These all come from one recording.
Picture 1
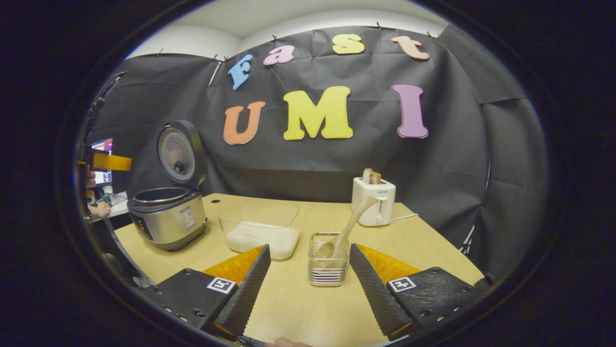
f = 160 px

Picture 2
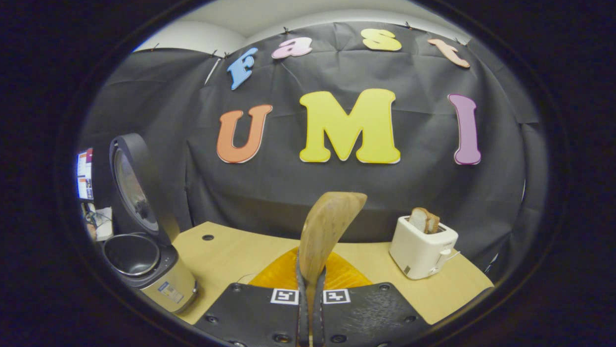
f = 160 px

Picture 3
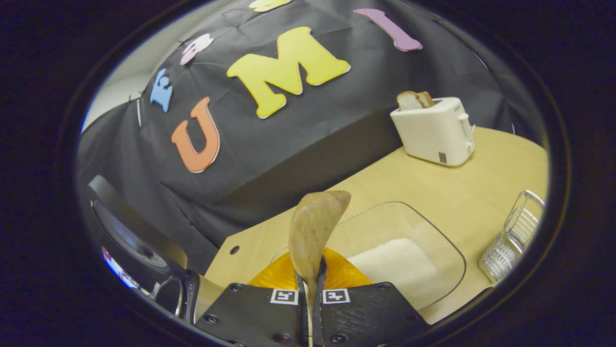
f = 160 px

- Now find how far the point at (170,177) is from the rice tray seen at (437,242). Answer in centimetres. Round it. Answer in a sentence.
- Taking depth into account, the rice tray seen at (437,242) and the point at (170,177) are 107 cm apart.
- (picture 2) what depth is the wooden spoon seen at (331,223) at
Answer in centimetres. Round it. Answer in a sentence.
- The z-distance from the camera to the wooden spoon seen at (331,223) is 9 cm.
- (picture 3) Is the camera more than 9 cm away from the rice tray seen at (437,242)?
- yes
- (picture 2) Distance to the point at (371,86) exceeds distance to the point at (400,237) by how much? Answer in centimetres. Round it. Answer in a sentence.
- Behind the point at (400,237), at a greater camera distance, sits the point at (371,86), by 9 cm.
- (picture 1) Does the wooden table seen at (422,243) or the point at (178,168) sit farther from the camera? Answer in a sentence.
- Comparing how far the wooden table seen at (422,243) and the point at (178,168) are from the camera, the farther is the point at (178,168).
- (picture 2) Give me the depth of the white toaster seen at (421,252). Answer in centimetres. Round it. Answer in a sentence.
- The photo places the white toaster seen at (421,252) at a depth of 29 cm.
